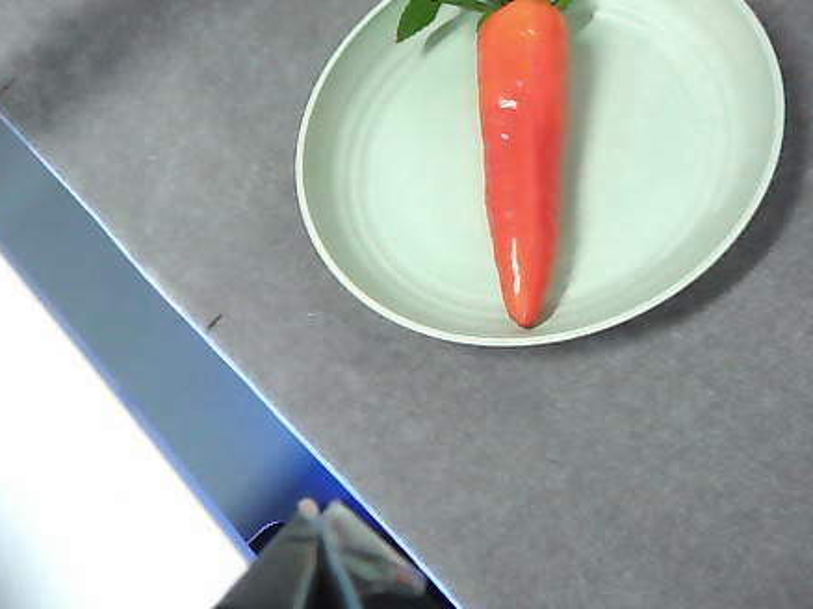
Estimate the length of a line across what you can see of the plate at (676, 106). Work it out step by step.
True size ~ 19.7 cm
Opposite edges: (298, 188), (781, 95)
Apparent size = sqrt((781 - 298)**2 + (188 - 95)**2) = 492 px
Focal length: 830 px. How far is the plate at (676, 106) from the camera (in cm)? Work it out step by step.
Depth = focal length * true size / apparent size = 830 * 19.7 / 492 = 33.2 cm
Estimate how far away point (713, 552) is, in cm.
29.8
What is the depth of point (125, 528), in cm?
38.0
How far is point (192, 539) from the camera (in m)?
0.37
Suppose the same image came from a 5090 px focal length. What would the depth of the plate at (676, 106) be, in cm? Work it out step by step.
Depth = focal length * true size / apparent size = 5090 * 19.7 / 492 = 203.8 cm
